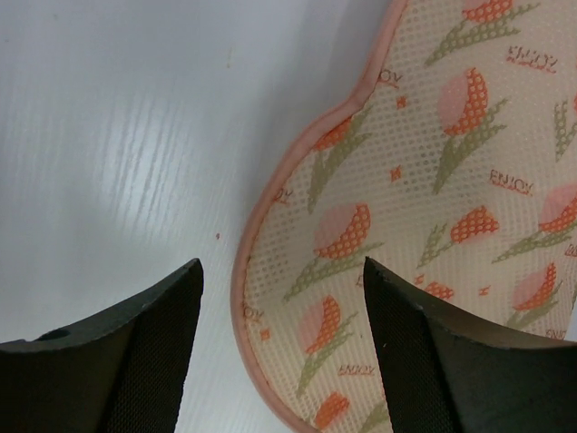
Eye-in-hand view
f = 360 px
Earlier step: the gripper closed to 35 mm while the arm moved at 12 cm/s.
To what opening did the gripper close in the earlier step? 35 mm
Find the distance between the spot at pixel (433,199) and the camera. [cm] A rough figure will do. Format: JSON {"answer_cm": 16}
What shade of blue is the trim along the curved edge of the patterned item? It isn't blue; the trim is pinkish.
Any idea how far the point at (550,241) is from the point at (356,117) (cm)? A rough figure will do. Format: JSON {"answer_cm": 11}
If I drew a straight line from the spot at pixel (433,199) to the point at (527,190), how long would it be (cm)? A rough figure will do. Format: JSON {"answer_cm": 4}
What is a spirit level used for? A spirit level is used to check whether a surface is perfectly horizontal or vertical.
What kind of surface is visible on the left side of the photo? It is a plain, smooth, pale grey surface.
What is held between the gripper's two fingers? Nothing; the fingers look open and empty.
